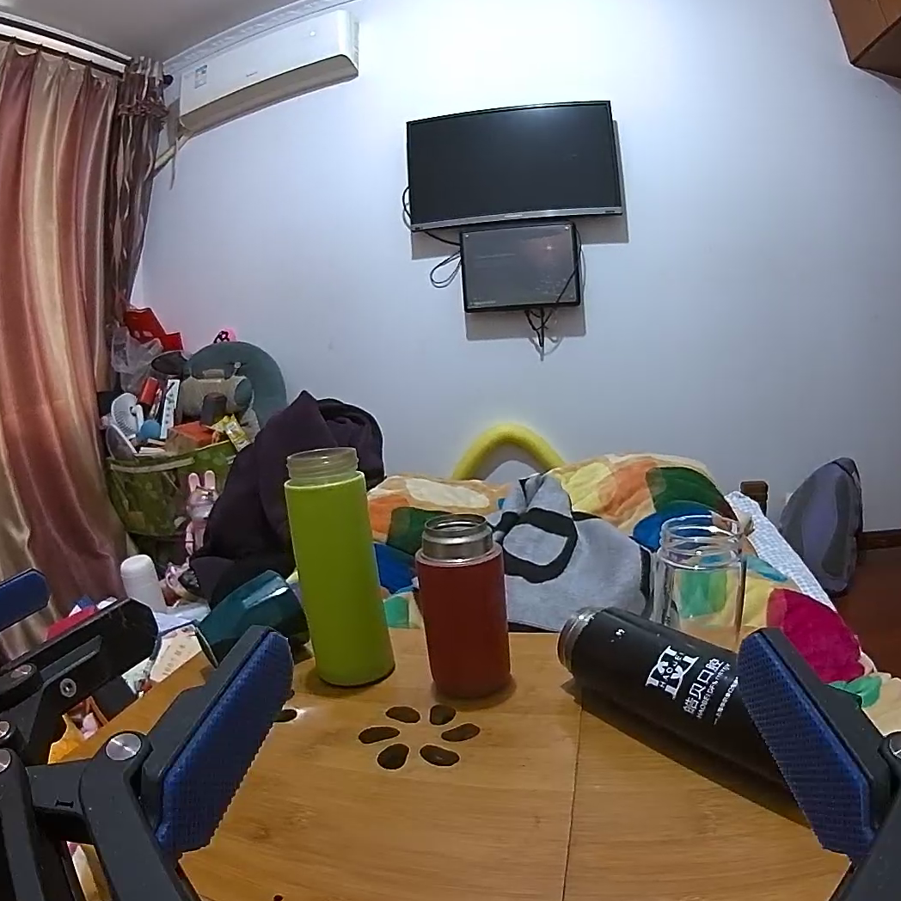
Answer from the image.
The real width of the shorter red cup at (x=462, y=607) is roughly 2.4 inches.
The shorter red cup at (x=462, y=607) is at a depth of 13.9 inches.
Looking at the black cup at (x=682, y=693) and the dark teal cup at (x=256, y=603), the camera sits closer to the black cup.
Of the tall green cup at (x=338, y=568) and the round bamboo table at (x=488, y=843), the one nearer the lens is the round bamboo table.
